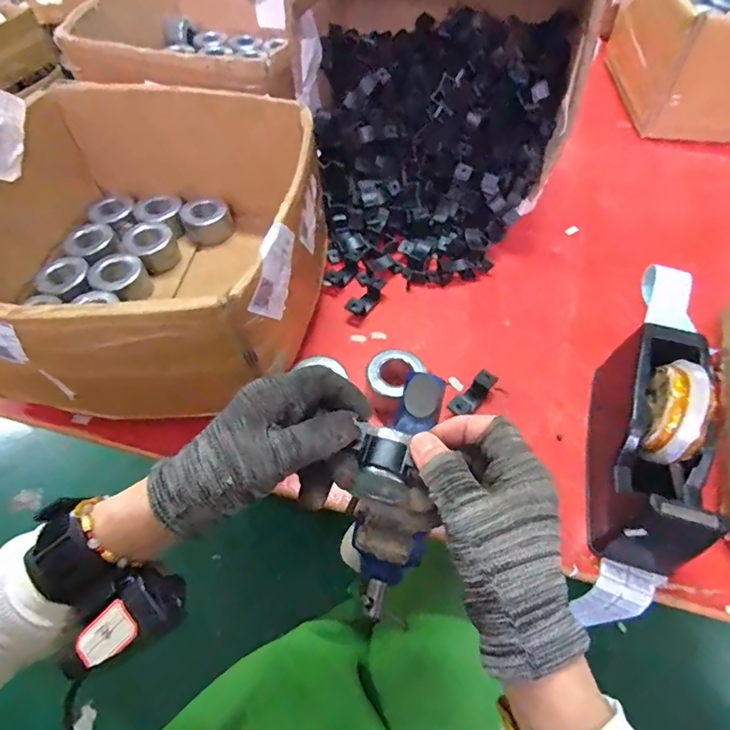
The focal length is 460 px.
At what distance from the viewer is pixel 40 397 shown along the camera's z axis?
1.554 ft

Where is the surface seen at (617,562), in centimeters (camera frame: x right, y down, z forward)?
(21.7, 17.0, 39.6)

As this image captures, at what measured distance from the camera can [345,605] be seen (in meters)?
0.56

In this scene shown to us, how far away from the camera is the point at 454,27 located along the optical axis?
622 mm

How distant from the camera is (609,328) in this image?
56.7 cm

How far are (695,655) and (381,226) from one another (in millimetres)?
1361

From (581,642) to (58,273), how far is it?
0.63 meters

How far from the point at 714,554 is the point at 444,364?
297mm

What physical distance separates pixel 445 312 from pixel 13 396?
0.49 metres

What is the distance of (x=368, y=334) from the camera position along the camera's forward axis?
548mm

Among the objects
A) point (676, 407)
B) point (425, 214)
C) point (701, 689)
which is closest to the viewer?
point (676, 407)

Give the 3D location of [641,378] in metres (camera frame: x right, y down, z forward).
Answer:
(0.243, 0.012, 0.404)

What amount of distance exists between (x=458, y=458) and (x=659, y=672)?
140.0 centimetres

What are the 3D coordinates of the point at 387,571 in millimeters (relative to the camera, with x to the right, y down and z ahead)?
(17, 151, 335)

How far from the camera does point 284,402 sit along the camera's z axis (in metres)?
0.28

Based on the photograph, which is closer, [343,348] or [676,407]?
[676,407]

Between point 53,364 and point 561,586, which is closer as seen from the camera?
point 561,586

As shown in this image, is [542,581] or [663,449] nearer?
[542,581]

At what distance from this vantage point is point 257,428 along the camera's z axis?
269 mm

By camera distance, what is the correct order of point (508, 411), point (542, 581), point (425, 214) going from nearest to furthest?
point (542, 581) → point (508, 411) → point (425, 214)

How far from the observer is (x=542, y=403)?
19.75 inches

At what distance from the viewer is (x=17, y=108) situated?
501mm

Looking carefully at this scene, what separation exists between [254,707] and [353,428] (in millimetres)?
349
